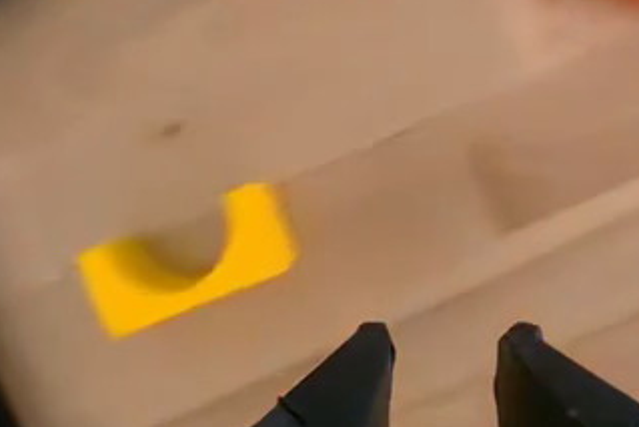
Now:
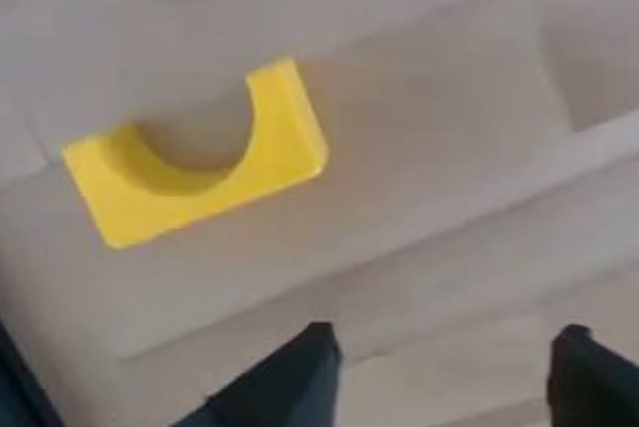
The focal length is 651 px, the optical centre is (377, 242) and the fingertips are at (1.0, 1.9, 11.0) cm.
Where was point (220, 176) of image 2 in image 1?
[205, 274]
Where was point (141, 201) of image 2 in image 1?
[139, 297]
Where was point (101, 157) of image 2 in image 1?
[107, 260]
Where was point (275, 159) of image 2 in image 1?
[248, 258]
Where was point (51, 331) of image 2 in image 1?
[58, 423]
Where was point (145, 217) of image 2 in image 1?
[142, 309]
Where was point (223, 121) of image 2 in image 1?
[205, 235]
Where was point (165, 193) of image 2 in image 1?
[159, 291]
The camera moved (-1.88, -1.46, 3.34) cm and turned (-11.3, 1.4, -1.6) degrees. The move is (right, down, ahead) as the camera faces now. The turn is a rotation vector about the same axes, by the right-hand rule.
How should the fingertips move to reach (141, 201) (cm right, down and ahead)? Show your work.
Match in image 1: (139, 297)
Lens distortion: small
Corrected for the turn = (139, 297) rotated by (11.3, -1.4, 1.6) degrees = (120, 161)
Shift in y = 161 − 201 = -40 px
Pixels from centre = 161 − 242 = -81 px
Depth = (focal length × move down − pixels from centre × move ahead) ÷ shift = (651 × (-1.46) − (-81) × 3.34) ÷ (-40) = (-950.46 − (-270.54)) ÷ (-40) = -679.92 ÷ (-40) = 17.0 cm
Right of the camera = (x − centre x) × depth ÷ focal length = (141 − 377) × 17.0 ÷ 651 = -6.2 cm
Down from the camera = (y − centre y) × depth ÷ focal length = (201 − 242) × 17.0 ÷ 651 = -1.1 cm
From the fingertips = (right, down, depth) − fingertips = (-6.2, -1.1, 17.0) − (1.0, 1.9, 11.0) = (-7.2, -3.0, 6.0) cm
Between the fingers? no
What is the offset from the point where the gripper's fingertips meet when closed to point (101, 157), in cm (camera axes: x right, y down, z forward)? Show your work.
Match in image 1: (107, 260)
Lens distortion: small
Corrected for the turn = (107, 260) rotated by (11.3, -1.4, 1.6) degrees = (85, 122)
Shift in y = 122 − 157 = -35 px
Pixels from centre = 122 − 242 = -120 px
Depth = (focal length × move down − pixels from centre × move ahead) ÷ shift = (651 × (-1.46) − (-120) × 3.34) ÷ (-35) = (-950.46 − (-400.8)) ÷ (-35) = -549.66 ÷ (-35) = 15.7 cm
Right of the camera = (x − centre x) × depth ÷ focal length = (101 − 377) × 15.7 ÷ 651 = -6.7 cm
Down from the camera = (y − centre y) × depth ÷ focal length = (157 − 242) × 15.7 ÷ 651 = -2.0 cm
From the fingertips = (right, down, depth) − fingertips = (-6.7, -2.0, 15.7) − (1.0, 1.9, 11.0) = (-7.7, -3.9, 4.7) cm
Between the fingers? no
